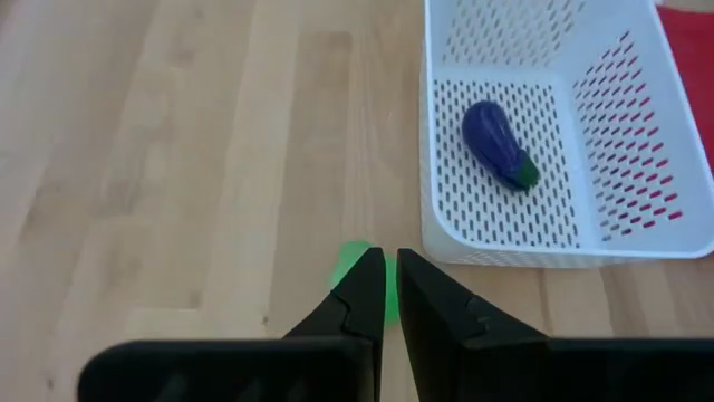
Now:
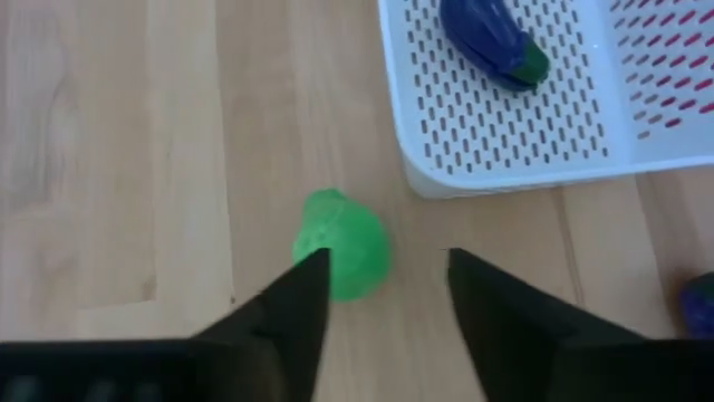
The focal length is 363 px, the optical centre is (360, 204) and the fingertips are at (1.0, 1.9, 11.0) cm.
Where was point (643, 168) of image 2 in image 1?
[607, 253]
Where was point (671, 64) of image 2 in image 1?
[625, 189]
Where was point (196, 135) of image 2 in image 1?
[260, 179]
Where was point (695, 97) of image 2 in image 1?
[641, 215]
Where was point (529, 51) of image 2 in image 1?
[525, 163]
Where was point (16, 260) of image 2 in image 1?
[92, 256]
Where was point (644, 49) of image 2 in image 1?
[608, 176]
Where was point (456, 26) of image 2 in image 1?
[473, 136]
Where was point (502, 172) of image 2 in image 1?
[498, 245]
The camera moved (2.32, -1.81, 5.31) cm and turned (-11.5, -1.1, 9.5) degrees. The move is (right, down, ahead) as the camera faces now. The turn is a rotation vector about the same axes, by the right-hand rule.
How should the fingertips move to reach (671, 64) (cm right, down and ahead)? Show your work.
In image 1: (625, 189)
Lens distortion: small
Corrected for the turn = (625, 189) rotated by (11.5, 1.1, -9.5) degrees = (635, 66)
Disparity in x = 635 − 671 = -36 px
Pixels from centre = 635 − 360 = 275 px
Depth = (focal length × move right − pixels from centre × move ahead) ÷ disparity = (363 × 2.32 − 275 × 5.31) ÷ (-36) = (842.16 − 1460.25) ÷ (-36) = -618.09 ÷ (-36) = 17.2 cm
Right of the camera ≈ 15.0 cm
Down from the camera ≈ -6.8 cm
From the fingertips = (right, down, depth) − fingertips = (15.0, -6.8, 17.2) − (1.0, 1.9, 11.0) = (14.0, -8.7, 6.2) cm
Between the fingers? no
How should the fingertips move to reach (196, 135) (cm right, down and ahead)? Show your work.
In image 1: (260, 179)
Lens distortion: small
Corrected for the turn = (260, 179) rotated by (11.5, 1.1, -9.5) degrees = (256, 121)
Disparity in x = 256 − 196 = 60 px
Pixels from centre = 256 − 360 = -104 px
Depth = (focal length × move right − pixels from centre × move ahead) ÷ disparity = (363 × 2.32 − (-104) × 5.31) ÷ 60 = (842.16 − (-552.24)) ÷ 60 = 1394.4 ÷ 60 = 23.2 cm
Right of the camera = (x − centre x) × depth ÷ focal length = (196 − 360) × 23.2 ÷ 363 = -10.5 cm
Down from the camera = (y − centre y) × depth ÷ focal length = (135 − 204) × 23.2 ÷ 363 = -4.4 cm
From the fingertips = (right, down, depth) − fingertips = (-10.5, -4.4, 23.2) − (1.0, 1.9, 11.0) = (-11.5, -6.3, 12.2) cm
Between the fingers? no
